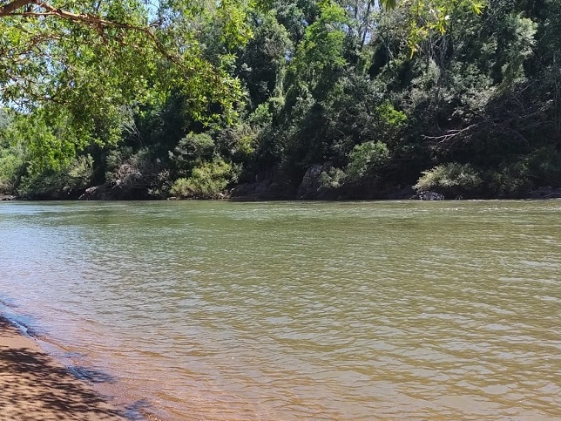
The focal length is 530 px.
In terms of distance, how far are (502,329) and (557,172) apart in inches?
1284

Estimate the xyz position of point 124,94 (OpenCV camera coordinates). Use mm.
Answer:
(-3059, -2266, 10310)

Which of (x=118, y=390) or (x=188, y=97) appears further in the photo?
(x=188, y=97)

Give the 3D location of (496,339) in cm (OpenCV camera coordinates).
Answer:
(271, 162, 675)

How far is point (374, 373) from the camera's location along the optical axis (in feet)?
18.8

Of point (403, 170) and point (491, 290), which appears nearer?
point (491, 290)

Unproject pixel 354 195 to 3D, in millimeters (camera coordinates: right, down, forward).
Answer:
(6243, -1256, 45300)

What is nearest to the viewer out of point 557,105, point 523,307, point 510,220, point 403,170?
point 523,307

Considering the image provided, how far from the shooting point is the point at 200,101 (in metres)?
9.15

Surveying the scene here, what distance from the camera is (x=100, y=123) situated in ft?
36.5

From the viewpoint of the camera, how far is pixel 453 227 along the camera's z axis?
1985 centimetres

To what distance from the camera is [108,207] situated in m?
44.5

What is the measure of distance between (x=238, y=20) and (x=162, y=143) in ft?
189

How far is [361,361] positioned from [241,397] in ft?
5.16

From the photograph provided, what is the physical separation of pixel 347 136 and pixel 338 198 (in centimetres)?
561

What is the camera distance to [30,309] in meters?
9.18

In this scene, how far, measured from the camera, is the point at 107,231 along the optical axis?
2363 centimetres

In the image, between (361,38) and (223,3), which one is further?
(361,38)

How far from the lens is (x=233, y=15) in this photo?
872cm

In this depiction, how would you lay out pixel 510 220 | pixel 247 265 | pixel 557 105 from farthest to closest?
pixel 557 105 → pixel 510 220 → pixel 247 265

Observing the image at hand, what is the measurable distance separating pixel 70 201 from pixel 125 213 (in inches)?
1176

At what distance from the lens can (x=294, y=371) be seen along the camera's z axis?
5.90 m

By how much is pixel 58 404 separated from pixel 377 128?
4214 cm
